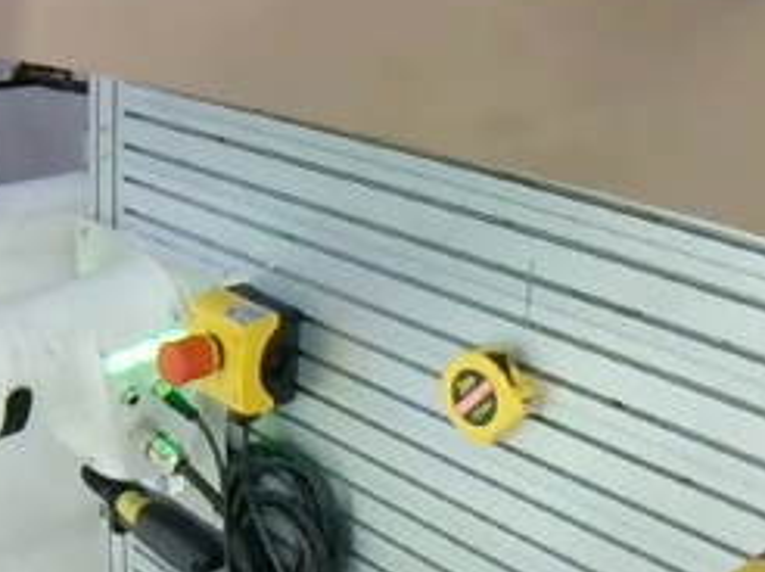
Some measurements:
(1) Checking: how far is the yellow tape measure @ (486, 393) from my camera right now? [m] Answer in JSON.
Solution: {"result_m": 0.735}
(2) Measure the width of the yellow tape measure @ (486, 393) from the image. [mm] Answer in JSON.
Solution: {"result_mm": 61}
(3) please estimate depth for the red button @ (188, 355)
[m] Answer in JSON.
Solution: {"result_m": 0.830}
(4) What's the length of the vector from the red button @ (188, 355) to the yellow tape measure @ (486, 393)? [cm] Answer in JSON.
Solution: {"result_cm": 24.1}
